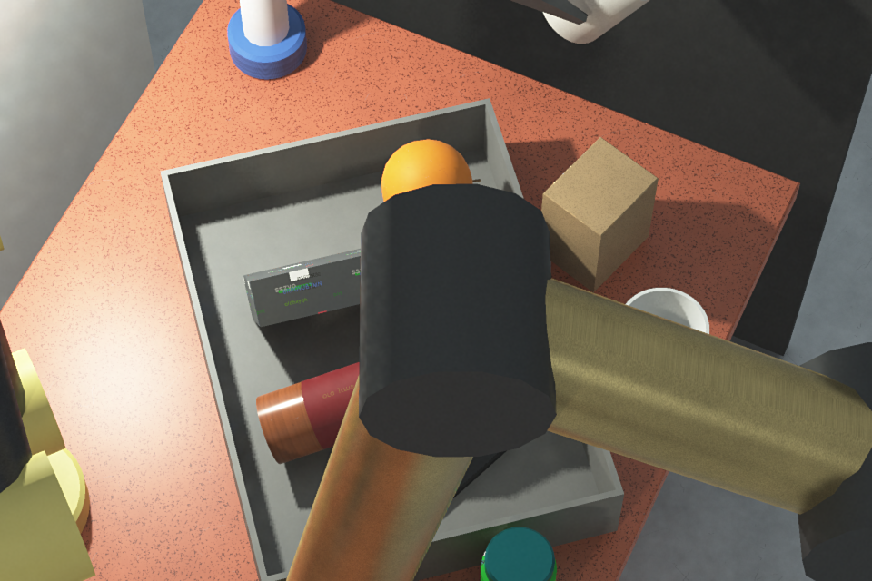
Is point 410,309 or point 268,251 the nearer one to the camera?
point 410,309

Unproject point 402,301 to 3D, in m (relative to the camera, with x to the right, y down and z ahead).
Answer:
(-0.017, 0.006, 1.134)

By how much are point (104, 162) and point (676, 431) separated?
968mm

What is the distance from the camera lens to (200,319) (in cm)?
186.0

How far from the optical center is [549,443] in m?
1.884

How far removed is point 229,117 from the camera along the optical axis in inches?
80.72

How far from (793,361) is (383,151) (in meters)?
0.864

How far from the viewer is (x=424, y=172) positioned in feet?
6.143

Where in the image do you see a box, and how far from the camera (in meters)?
(599, 213), 1.884 meters

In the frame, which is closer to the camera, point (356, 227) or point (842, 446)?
point (842, 446)

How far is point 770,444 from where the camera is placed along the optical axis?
3.921 ft

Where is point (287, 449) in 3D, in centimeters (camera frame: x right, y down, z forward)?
(-12.3, 13.3, 183.3)

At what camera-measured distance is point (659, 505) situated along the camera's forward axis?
101.67 inches

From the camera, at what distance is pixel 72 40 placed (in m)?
2.173

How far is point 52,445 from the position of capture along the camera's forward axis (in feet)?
5.559

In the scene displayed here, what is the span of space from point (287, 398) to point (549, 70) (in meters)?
0.702

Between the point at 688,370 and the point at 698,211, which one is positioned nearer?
the point at 688,370

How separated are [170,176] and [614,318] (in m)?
0.834
